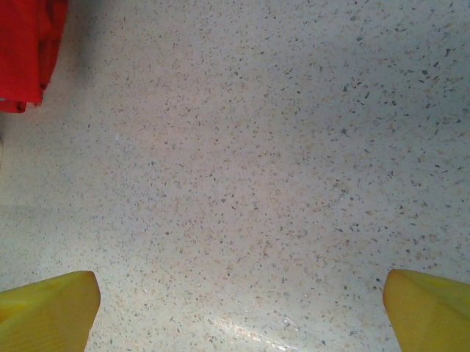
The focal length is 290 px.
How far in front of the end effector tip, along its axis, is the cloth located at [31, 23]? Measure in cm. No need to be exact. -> 27
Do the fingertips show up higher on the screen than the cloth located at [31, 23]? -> no
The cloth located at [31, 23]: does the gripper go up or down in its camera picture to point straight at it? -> up
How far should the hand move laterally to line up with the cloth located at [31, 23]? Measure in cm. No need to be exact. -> 22 left
